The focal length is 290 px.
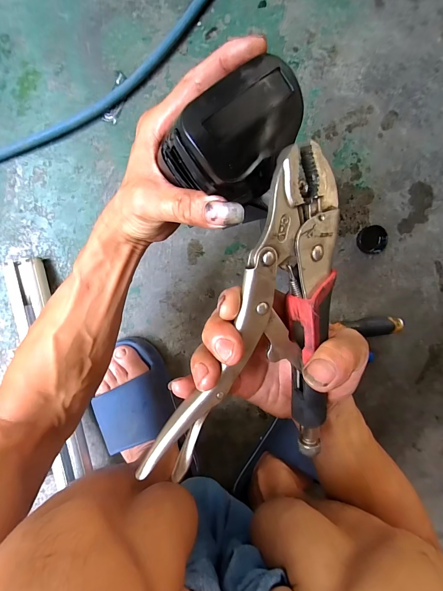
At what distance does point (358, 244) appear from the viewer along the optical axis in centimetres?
46.1

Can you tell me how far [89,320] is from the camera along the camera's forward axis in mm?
270

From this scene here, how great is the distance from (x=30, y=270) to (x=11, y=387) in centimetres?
22.9

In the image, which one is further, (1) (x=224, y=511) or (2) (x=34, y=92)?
(2) (x=34, y=92)

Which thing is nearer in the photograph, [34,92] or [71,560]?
[71,560]

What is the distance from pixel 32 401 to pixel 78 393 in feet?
0.12

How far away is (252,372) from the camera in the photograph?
218 millimetres

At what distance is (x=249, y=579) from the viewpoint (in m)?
0.20

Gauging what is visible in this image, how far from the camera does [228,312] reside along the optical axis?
0.17 m

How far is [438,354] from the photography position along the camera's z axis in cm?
50.8

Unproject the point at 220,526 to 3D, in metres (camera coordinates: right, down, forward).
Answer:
(-0.002, 0.262, 0.326)

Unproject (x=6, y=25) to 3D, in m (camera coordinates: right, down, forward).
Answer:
(-0.296, -0.371, 0.393)

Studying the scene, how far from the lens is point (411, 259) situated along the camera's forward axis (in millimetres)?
478

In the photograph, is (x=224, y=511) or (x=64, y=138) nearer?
(x=224, y=511)

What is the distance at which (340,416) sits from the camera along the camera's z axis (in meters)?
0.26

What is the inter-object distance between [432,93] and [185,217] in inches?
19.39

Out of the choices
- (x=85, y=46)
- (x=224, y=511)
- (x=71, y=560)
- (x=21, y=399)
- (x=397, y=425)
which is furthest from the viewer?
(x=397, y=425)

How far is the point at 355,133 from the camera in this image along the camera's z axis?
0.44 meters

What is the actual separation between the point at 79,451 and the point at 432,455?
62.3 centimetres

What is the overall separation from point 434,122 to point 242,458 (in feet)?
2.08

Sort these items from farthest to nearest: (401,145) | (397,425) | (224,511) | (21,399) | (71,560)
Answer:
(397,425) > (401,145) > (224,511) > (21,399) > (71,560)

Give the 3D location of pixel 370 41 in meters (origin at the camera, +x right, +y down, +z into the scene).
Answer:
(0.218, -0.369, 0.418)

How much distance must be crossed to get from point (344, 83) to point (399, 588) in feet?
1.79
